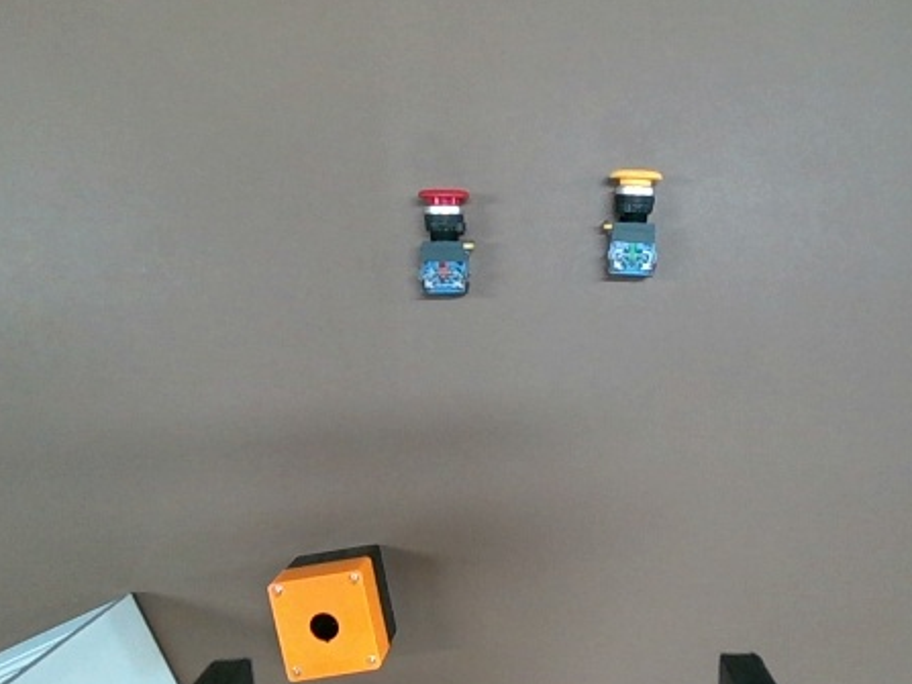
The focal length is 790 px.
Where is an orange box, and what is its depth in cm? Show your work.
Position in the image: (333, 613)
Edge pixels: (321, 554), (344, 673)
Apparent size = sqrt((344 - 321)^2 + (673 - 554)^2) = 121 px
True size ≈ 9.0 cm
Depth = focal length * true size / apparent size = 790 * 9.0 / 121 = 58.8 cm
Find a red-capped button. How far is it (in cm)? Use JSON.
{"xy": [437, 197], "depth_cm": 58.1}
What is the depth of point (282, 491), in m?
0.638
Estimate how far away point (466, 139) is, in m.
0.600
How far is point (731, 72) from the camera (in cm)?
59.0
